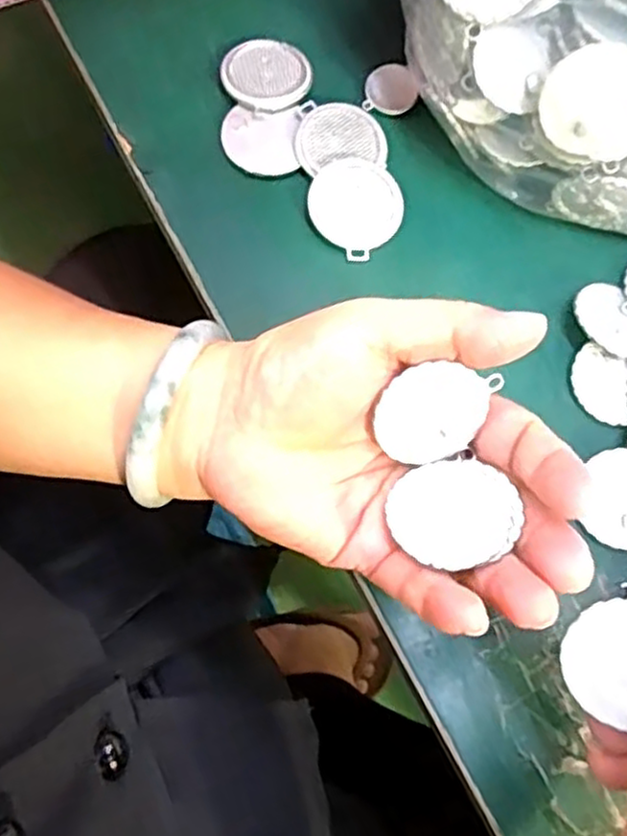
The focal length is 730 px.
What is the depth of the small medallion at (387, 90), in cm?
32.8
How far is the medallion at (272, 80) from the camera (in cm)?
32.6
